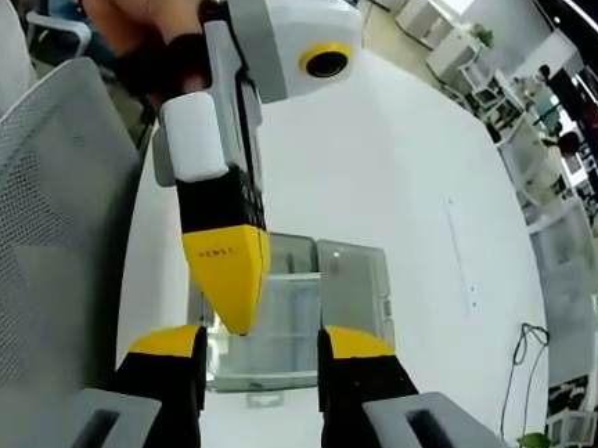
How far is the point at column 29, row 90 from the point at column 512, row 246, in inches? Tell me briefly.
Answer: ~40.7 inches
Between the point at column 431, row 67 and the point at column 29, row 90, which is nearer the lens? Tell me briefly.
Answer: Closer: the point at column 29, row 90
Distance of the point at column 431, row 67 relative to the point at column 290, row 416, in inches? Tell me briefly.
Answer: About 160.7 inches, straight-line.
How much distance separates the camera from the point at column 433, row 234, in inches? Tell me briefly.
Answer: Its depth is about 20.0 inches.
